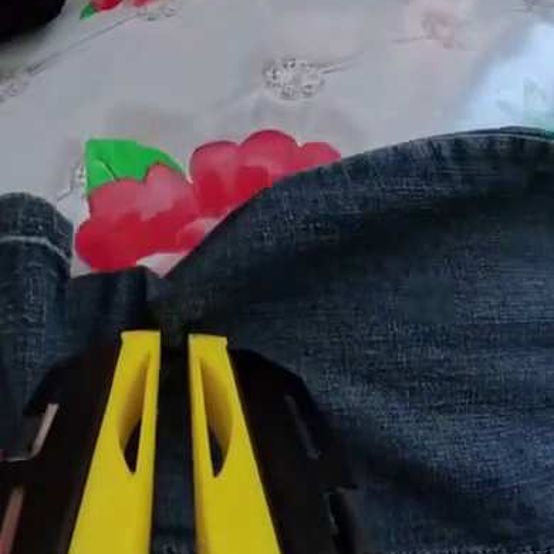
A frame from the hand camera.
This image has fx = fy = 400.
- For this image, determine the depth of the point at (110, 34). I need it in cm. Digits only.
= 23.0
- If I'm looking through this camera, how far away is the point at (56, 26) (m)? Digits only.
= 0.236
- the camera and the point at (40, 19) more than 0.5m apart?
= No
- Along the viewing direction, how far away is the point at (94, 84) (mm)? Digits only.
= 217
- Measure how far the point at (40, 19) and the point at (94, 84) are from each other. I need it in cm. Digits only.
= 7.9
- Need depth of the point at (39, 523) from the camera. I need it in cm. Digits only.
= 5.3
